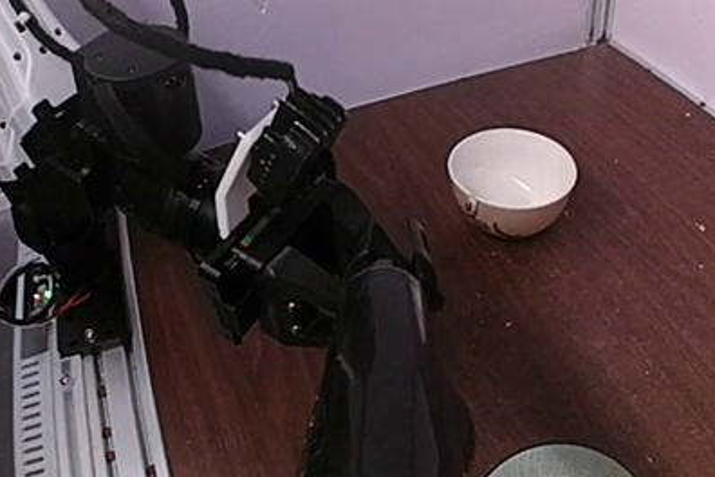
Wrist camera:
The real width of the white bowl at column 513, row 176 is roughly 11.1 cm.
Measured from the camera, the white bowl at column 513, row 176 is 58.1 cm away.
